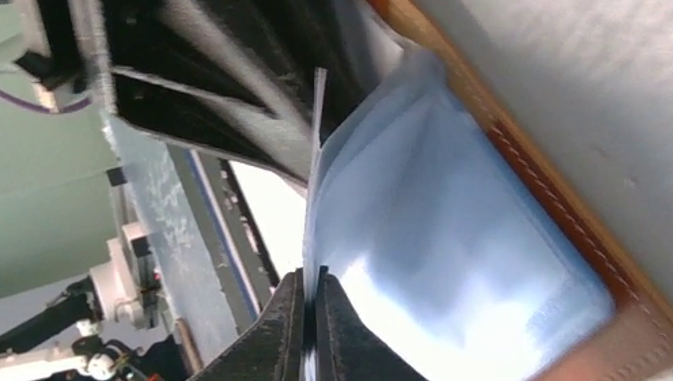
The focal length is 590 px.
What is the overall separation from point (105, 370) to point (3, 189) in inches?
34.61

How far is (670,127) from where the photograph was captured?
0.331 feet

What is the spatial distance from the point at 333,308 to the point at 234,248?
0.940 feet

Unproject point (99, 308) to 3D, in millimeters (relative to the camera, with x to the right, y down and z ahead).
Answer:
(-449, 223, 1084)

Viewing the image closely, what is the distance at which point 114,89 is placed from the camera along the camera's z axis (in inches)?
6.79

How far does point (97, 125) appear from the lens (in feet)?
5.174

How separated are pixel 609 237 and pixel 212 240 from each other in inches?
13.77

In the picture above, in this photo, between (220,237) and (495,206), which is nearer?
(495,206)

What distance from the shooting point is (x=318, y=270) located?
5.58 inches

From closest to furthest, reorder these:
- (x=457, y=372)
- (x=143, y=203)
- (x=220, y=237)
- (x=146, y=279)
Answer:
(x=457, y=372) → (x=220, y=237) → (x=143, y=203) → (x=146, y=279)

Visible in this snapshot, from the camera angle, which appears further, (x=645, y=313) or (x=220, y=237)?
(x=220, y=237)

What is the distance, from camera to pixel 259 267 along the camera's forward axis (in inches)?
13.88

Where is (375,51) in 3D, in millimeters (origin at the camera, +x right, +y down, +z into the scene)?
(11, -39, 168)

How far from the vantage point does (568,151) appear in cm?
12.2

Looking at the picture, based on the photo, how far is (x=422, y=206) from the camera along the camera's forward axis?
0.148 m

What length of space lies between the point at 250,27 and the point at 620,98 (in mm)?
87

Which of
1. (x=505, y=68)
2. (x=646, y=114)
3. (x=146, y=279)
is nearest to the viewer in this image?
(x=646, y=114)

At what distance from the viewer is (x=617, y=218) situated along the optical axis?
115 millimetres

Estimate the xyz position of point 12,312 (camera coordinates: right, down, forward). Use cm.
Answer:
(-111.8, 41.9, 195.7)

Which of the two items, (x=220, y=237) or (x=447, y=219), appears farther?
(x=220, y=237)

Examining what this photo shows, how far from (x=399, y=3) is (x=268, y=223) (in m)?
0.184

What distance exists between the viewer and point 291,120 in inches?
6.49
